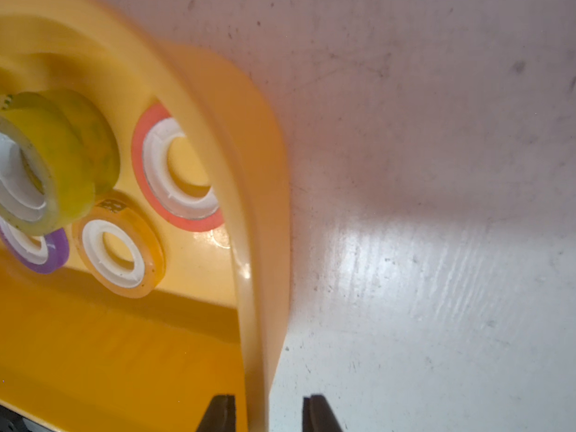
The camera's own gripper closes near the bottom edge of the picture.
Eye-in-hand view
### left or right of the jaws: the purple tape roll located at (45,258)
Left.

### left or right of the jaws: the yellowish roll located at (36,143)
Left.

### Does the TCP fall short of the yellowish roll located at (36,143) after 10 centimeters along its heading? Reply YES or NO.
NO.

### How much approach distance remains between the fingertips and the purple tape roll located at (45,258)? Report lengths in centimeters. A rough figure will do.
11 centimeters.

